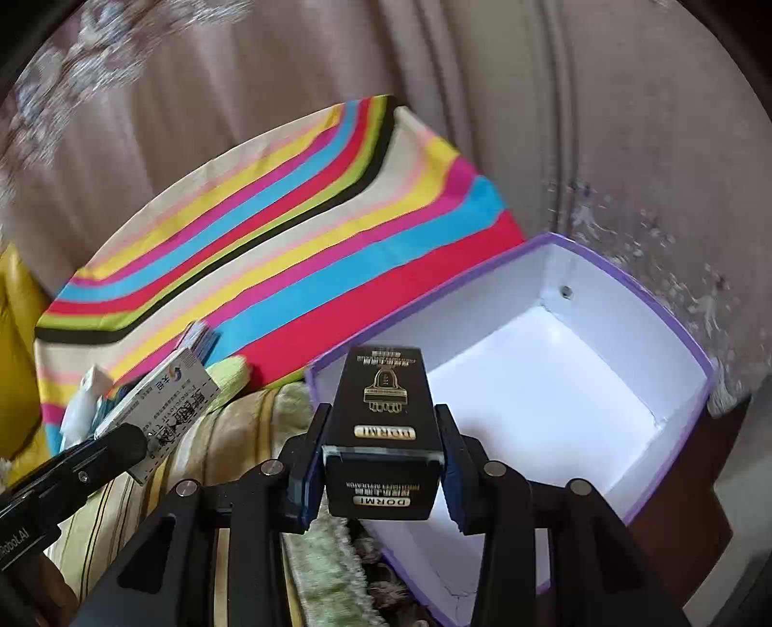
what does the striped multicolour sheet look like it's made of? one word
Fabric
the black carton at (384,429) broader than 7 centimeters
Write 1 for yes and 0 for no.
0
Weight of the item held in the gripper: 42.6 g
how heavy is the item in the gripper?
The item in the gripper weighs 42.6 g.
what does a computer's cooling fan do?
It moves air over hot parts so they don't overheat.
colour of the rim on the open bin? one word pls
Purple
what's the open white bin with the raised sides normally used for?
It's normally used for holding or storing things.
